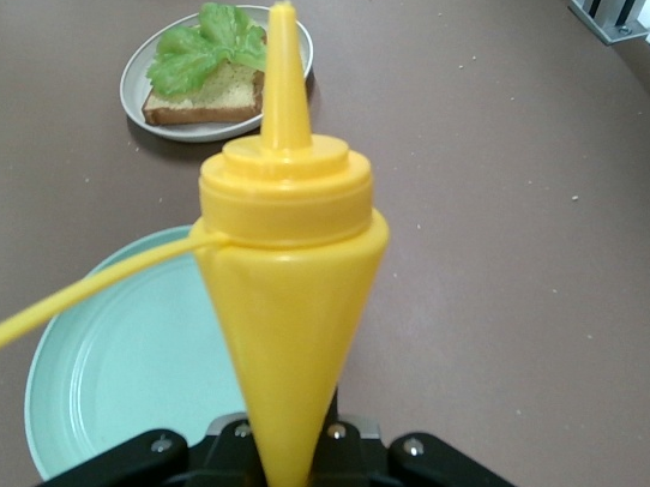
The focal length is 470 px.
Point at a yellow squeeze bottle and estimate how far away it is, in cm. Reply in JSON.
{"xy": [286, 193], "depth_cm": 9.1}
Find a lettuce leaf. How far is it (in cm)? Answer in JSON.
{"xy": [190, 52], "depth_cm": 46.8}
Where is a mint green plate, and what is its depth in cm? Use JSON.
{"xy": [133, 361], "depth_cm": 32.5}
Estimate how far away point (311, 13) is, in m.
0.539
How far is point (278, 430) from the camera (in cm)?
10.5
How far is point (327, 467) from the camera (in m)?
0.100
